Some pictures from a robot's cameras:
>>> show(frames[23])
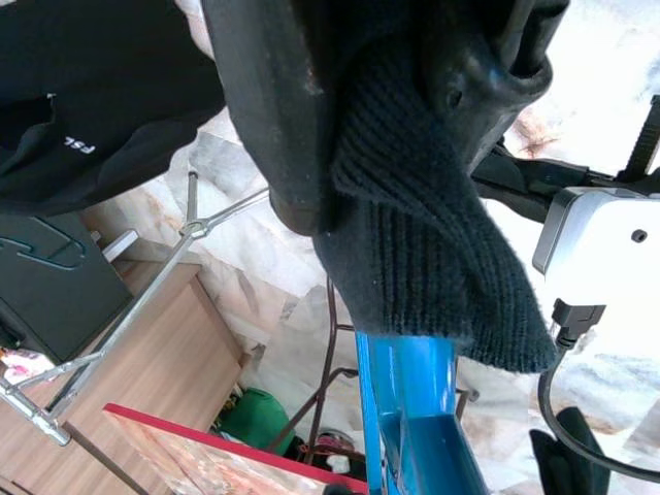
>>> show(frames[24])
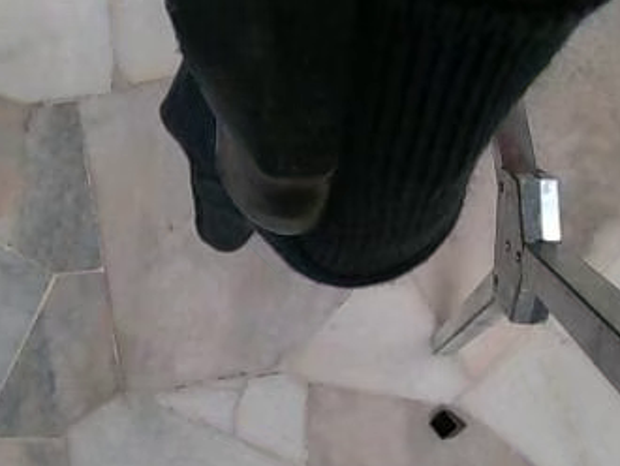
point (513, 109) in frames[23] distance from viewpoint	7 centimeters
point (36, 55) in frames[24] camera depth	67 centimeters
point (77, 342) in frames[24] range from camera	76 centimeters
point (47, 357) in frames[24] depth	77 centimeters
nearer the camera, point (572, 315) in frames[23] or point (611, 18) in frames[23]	Point (572, 315) in frames[23]
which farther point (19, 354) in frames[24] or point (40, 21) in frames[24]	Point (19, 354) in frames[24]
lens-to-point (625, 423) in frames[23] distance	121 centimeters
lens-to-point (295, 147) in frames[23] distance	7 centimeters
